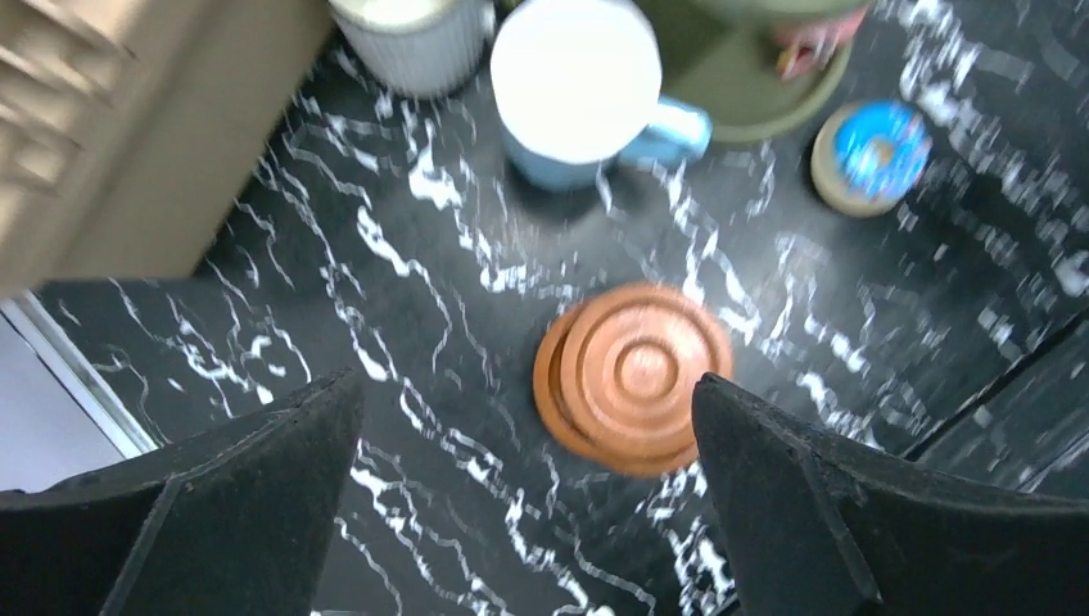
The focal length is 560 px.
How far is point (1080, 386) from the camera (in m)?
0.390
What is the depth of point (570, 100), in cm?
26.9
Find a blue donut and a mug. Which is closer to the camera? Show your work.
Blue donut: pixel (882, 141), depth ≈ 35.3 cm
Mug: pixel (587, 116), depth ≈ 27.0 cm
Comparison: 27.0 < 35.3
Answer: mug
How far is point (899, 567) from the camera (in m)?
0.065
